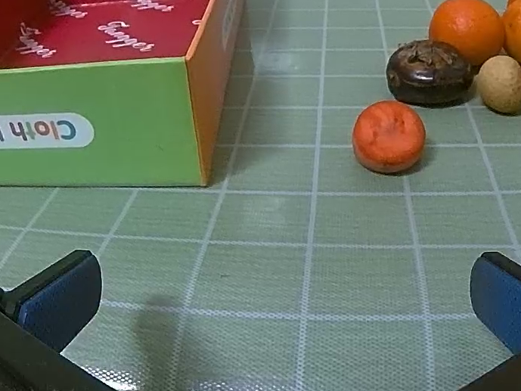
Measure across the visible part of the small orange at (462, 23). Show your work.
Actual size ~ 4.0 cm
Edge pixels: (438, 7), (501, 48)
Size in pixels = sqrt((501 - 438)**2 + (48 - 7)**2) = 75 px
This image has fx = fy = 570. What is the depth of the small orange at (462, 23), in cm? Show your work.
Depth = focal length * actual size / size in pixels = 570 * 4.0 / 75 = 30.4 cm
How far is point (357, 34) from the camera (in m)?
0.351
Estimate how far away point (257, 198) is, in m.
0.217
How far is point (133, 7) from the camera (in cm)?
40.4
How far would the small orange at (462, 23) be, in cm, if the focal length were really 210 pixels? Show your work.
Depth = focal length * actual size / size in pixels = 210 * 4.0 / 75 = 11.2 cm
